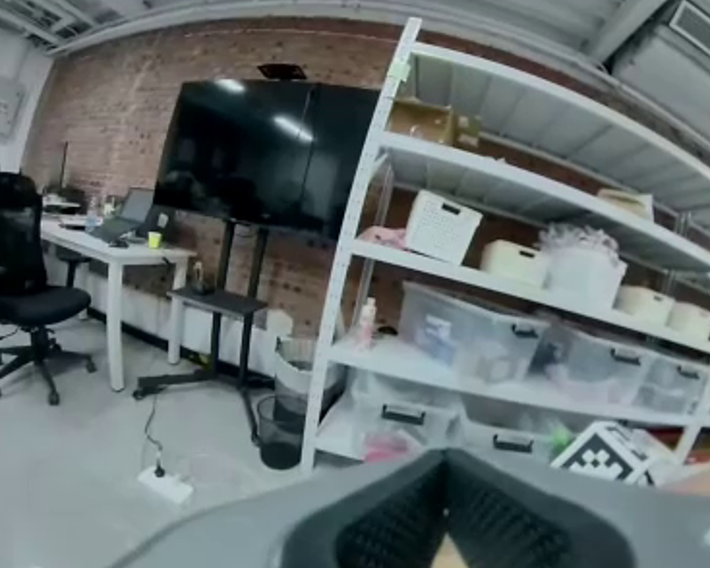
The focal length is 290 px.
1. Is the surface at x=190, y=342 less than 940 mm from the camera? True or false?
false
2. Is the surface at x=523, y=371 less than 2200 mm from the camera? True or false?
true
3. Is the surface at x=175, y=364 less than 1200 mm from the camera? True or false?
false
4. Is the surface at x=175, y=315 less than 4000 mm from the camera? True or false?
true
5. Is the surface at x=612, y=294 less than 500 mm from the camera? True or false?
false
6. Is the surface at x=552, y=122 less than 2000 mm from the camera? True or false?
true
